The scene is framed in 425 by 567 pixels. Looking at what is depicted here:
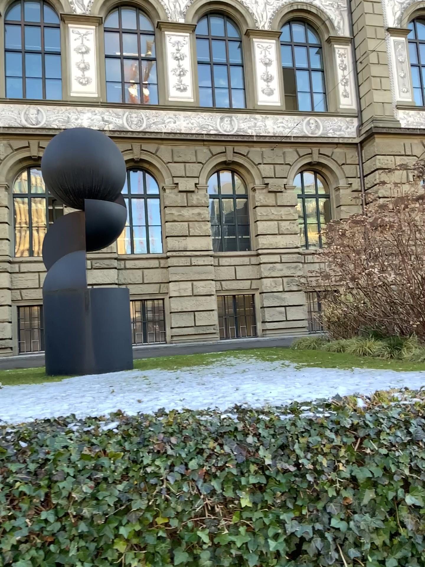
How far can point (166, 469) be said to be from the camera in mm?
2070

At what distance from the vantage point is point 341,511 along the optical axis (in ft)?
7.01

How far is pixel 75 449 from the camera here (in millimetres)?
2082

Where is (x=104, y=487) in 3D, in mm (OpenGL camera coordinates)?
(-453, -884, -1979)

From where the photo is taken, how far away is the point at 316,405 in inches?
104

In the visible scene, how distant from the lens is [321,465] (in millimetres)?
2223

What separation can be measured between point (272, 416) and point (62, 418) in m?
1.10

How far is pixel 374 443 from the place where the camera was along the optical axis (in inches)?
92.3

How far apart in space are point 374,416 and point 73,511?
1.55m

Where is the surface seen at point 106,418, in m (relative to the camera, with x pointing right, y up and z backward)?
(-0.55, -0.73, -2.44)

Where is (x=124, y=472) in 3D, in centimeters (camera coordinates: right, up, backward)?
(-38, -84, -203)

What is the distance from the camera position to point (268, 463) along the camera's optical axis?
84.1 inches

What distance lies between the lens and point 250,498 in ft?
6.83

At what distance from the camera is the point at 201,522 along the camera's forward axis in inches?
80.5

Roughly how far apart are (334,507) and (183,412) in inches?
34.4
